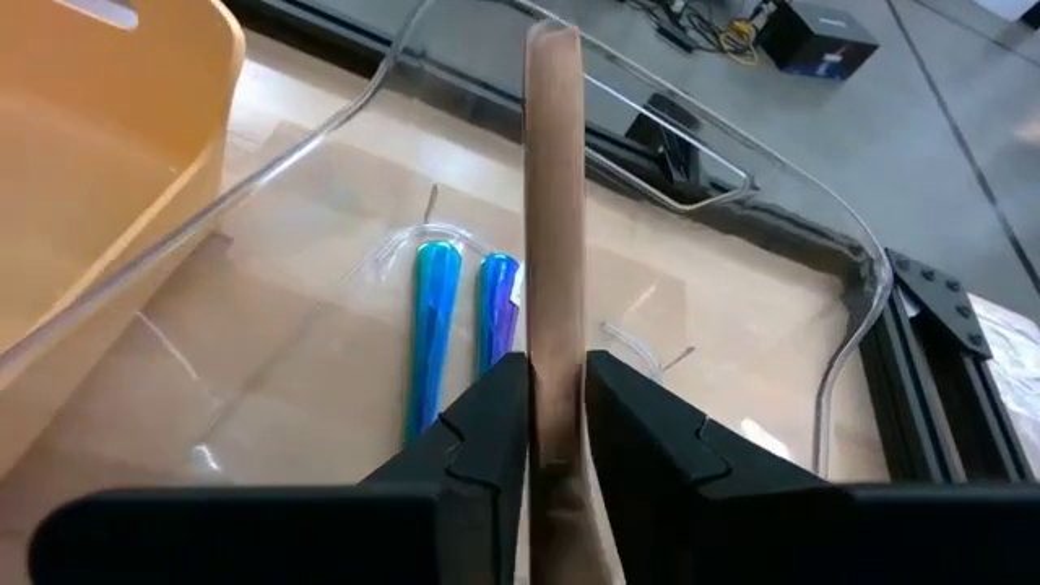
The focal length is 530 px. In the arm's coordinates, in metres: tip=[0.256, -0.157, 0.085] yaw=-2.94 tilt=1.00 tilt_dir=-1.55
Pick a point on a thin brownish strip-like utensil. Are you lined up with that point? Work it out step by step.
Thin brownish strip-like utensil: at (553, 195)
Where the gripper would land, going straight down: (567, 382)
Offset right in the image ≈ -0.011 m
Offset up in the image ≈ 0.026 m
Image right, in the arm's axes = (cos(yaw), sin(yaw)) = (cos(-2.94), sin(-2.94)) = (-0.980, -0.200)
Image up, in the arm's axes = (-sin(yaw), cos(yaw)) = (0.200, -0.980)
Move = offset right · image right + offset up · image up = -0.011 · (-0.980, -0.200) + 0.026 · (0.200, -0.980) = (0.016, -0.023) m
Target = tip + move = (0.256, -0.157) + (0.016, -0.023) = (0.272, -0.180) m
Length of the move = √(0.016² + (-0.023)²) = 0.028 m
Lined up (within 0.02 m)? 0.028 ≥ 0.02, so no
